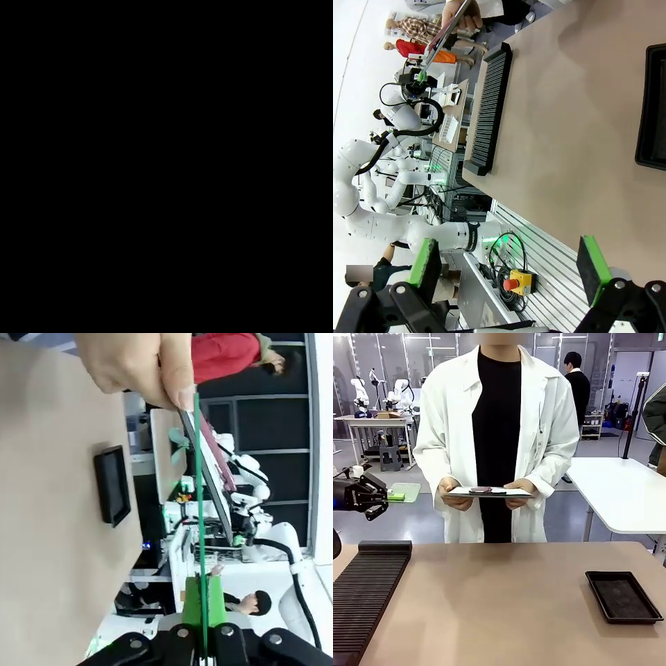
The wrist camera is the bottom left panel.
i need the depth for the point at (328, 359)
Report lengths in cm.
~360.3 centimeters
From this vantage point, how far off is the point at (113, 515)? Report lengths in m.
~0.772 meters
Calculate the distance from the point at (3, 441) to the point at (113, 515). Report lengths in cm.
~41.2 centimeters
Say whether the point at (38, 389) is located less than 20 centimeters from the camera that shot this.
nope
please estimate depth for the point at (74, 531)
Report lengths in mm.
~595 millimeters
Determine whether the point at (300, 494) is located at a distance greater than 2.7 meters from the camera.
yep
